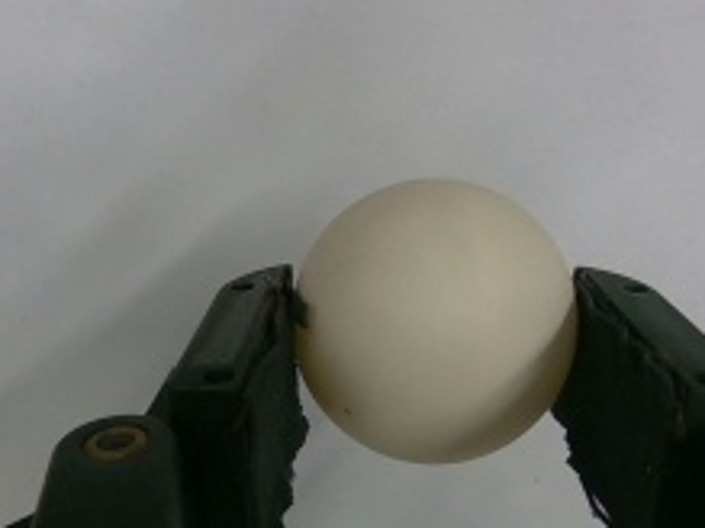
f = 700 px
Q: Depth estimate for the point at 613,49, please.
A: 188 mm
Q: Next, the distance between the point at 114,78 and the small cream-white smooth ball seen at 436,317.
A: 135 mm
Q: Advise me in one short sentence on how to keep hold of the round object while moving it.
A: Keep a steady, even grip on opposite sides of it so it doesn't slip out and roll away.
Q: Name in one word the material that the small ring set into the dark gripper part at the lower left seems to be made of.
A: Metal
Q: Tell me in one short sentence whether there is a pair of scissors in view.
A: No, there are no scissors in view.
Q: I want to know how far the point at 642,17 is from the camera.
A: 190 mm
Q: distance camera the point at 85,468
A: 67 mm
